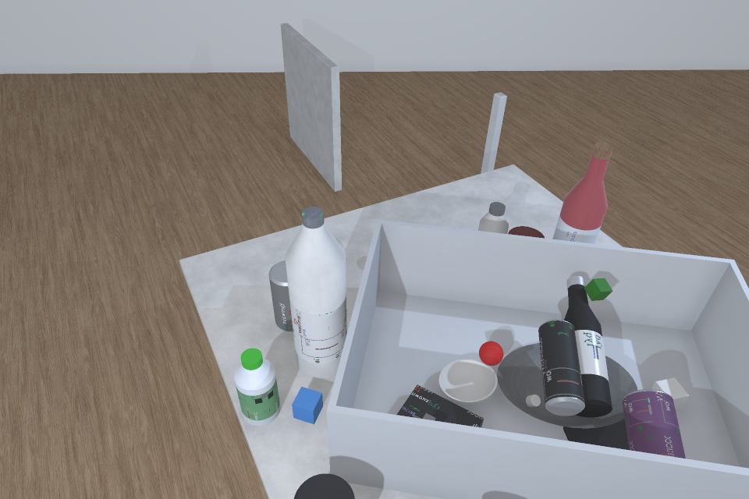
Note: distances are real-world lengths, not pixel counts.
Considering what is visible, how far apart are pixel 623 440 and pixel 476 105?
2701 millimetres

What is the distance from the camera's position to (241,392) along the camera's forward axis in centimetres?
81.5

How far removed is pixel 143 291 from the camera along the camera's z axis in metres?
2.049

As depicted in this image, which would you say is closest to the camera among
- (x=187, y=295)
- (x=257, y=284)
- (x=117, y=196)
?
(x=257, y=284)

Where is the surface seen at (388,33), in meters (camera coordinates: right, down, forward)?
(0.085, -1.350, 3.481)

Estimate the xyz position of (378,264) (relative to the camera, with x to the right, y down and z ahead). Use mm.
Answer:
(6, 27, 1006)

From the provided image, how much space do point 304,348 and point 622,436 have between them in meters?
0.507

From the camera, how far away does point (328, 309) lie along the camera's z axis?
83.2cm

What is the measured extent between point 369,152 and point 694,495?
2348 mm

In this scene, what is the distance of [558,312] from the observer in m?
1.051

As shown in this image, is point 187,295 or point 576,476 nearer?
point 576,476

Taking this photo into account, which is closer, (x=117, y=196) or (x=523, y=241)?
(x=523, y=241)

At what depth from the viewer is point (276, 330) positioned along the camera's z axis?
1.012 m

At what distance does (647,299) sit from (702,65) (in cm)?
350.4

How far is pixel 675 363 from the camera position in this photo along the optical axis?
0.968 m

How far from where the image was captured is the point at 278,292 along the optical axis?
946 millimetres

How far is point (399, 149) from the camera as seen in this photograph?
9.441 feet
